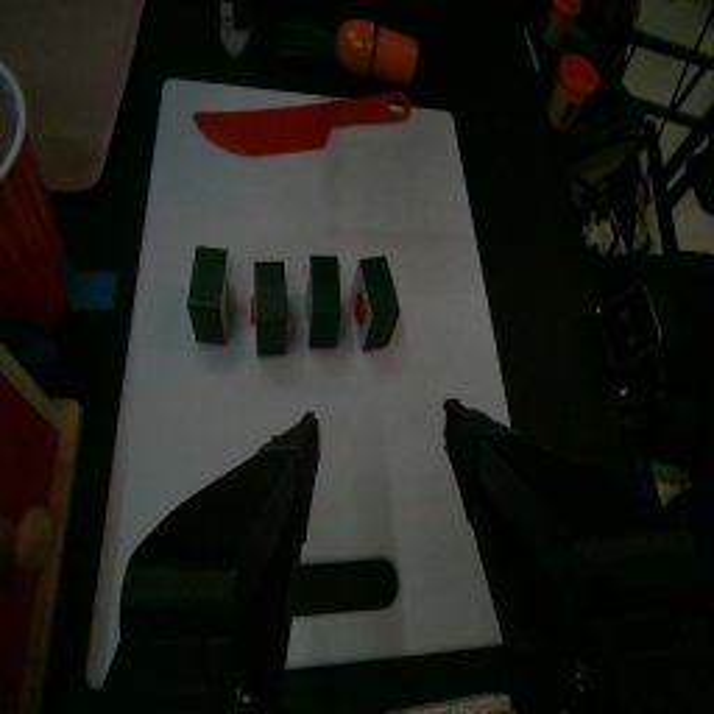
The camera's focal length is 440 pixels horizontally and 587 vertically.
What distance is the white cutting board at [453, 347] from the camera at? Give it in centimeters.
About 32.8 centimeters
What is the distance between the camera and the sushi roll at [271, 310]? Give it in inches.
About 10.6 inches
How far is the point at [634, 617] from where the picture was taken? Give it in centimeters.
About 7.0 centimeters
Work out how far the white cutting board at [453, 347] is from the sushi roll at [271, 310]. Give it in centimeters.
About 13.8 centimeters
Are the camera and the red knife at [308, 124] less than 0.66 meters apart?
Yes
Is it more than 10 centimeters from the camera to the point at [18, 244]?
Yes
